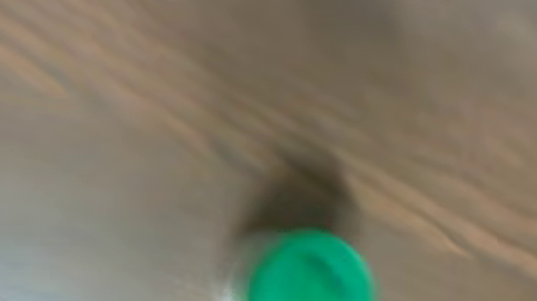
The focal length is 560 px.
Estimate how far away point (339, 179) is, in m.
0.38
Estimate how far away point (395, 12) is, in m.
0.40
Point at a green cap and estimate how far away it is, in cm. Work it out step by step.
Pixel: (308, 281)
Edge pixels: (246, 298), (372, 298)
Span in the image = 372 - 246 = 126 px
True span ≈ 6.6 cm
Distance = focal length · true span / span in the image = 560 · 6.6 / 126 = 29.3 cm
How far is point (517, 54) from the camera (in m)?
0.43
